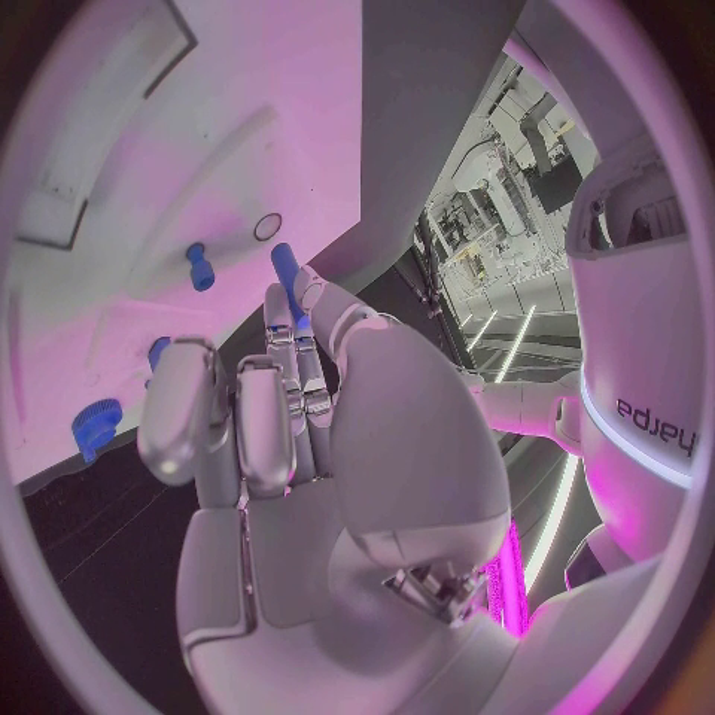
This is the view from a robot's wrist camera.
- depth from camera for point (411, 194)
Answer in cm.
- ~24.5 cm
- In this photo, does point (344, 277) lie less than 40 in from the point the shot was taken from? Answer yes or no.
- Yes
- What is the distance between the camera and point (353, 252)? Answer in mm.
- ~308 mm
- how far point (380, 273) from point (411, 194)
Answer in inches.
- ~14.5 in
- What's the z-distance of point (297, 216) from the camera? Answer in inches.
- ~5.5 in
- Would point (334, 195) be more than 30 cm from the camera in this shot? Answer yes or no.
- No
